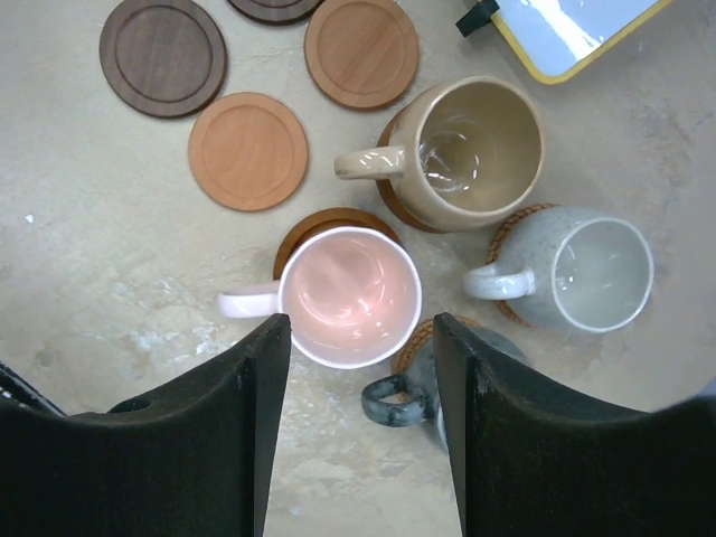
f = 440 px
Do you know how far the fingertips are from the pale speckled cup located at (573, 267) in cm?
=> about 27.9 centimeters
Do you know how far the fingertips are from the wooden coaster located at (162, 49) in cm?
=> about 29.0 centimeters
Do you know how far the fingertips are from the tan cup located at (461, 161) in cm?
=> about 23.7 centimeters
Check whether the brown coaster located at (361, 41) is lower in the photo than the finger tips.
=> no
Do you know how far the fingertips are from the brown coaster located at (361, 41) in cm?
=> about 27.2 centimeters
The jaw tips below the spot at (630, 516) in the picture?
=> no
